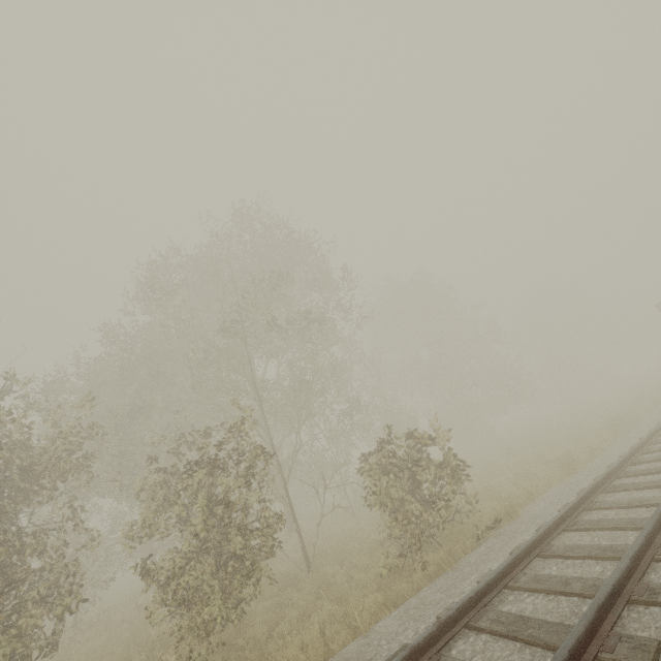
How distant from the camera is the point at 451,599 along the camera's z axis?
5.04 meters

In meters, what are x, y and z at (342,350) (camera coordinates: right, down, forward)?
(0.85, 1.44, 23.64)

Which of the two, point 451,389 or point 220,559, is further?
point 451,389

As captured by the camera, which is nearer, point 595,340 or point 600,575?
point 600,575

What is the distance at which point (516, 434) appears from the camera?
26.6 metres

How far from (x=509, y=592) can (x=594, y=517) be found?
270 centimetres

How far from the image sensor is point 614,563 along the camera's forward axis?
14.7 ft

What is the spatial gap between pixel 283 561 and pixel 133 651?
492 centimetres

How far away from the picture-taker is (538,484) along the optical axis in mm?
10742

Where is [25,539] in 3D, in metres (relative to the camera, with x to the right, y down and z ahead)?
(-11.74, 8.04, 12.71)

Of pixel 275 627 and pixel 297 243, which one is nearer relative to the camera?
pixel 275 627

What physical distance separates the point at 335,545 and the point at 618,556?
9.76 metres

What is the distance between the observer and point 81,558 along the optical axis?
14.3 m

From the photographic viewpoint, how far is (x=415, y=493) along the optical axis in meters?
8.55

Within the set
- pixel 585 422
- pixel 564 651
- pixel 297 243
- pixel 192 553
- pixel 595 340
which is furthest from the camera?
pixel 595 340

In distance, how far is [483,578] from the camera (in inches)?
204

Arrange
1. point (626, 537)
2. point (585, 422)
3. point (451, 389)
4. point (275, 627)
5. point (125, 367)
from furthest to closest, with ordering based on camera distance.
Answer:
1. point (451, 389)
2. point (585, 422)
3. point (125, 367)
4. point (275, 627)
5. point (626, 537)

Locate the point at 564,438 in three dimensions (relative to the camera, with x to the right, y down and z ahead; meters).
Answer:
(11.87, 5.48, 16.77)

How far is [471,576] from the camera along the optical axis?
571 centimetres

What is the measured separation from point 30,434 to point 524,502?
12.9 metres

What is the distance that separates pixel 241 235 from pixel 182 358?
779 centimetres

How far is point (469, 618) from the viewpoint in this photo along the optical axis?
427cm

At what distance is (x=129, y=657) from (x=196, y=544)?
4228 millimetres
